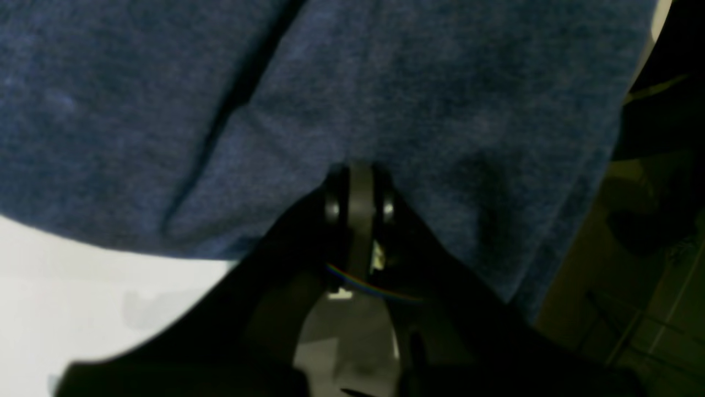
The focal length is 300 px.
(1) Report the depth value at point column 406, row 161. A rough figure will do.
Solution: 12 cm
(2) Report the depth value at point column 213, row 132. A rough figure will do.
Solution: 10 cm
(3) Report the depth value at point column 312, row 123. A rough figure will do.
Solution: 10 cm
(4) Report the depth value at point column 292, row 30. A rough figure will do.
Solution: 10 cm
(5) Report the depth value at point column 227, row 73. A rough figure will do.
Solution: 9 cm
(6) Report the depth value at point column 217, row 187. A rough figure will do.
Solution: 10 cm
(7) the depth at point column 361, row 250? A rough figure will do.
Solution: 10 cm
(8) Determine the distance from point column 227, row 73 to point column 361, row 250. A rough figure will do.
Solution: 7 cm
